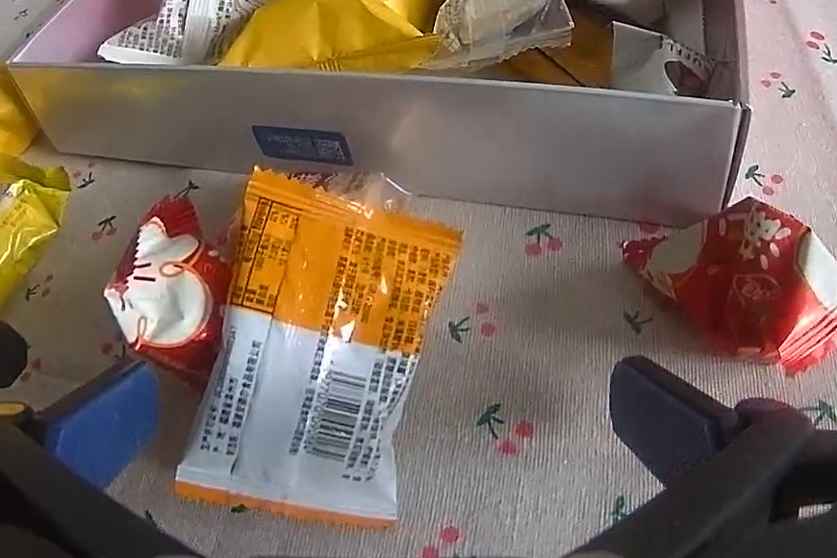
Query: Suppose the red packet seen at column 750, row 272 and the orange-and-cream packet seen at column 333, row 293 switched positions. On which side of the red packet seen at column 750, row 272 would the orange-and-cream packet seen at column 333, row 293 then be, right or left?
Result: right
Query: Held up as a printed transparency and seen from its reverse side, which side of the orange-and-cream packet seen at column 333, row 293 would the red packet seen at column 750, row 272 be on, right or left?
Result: left
